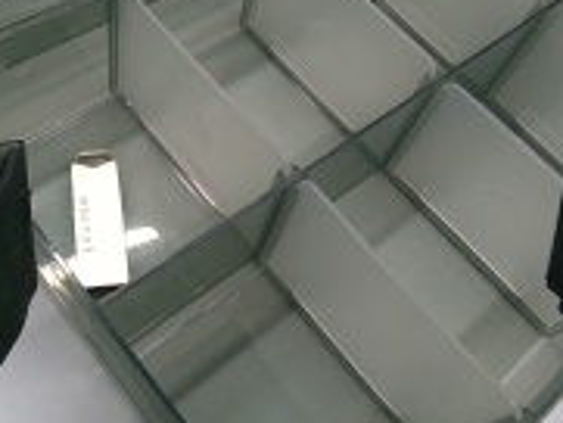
**Question:** For the surface at x=76, y=32 and the surface at x=107, y=340, which is farther from the camera?
a) the surface at x=76, y=32
b) the surface at x=107, y=340
**Answer:** a

**Question:** What depth does the camera see the surface at x=41, y=113 at?
a) 0.181 m
b) 0.393 m
**Answer:** a

**Question:** need distance the surface at x=185, y=32 to the surface at x=325, y=129
a) 0.229 m
b) 0.052 m
c) 0.482 m
d) 0.109 m
**Answer:** b

**Question:** As seen in the photo, which lies farther from the camera: the surface at x=325, y=129 or the surface at x=421, y=349?
a) the surface at x=421, y=349
b) the surface at x=325, y=129
**Answer:** b

**Question:** Is the surface at x=185, y=32 set back farther from the camera than the surface at x=474, y=368?
a) No
b) Yes
**Answer:** b

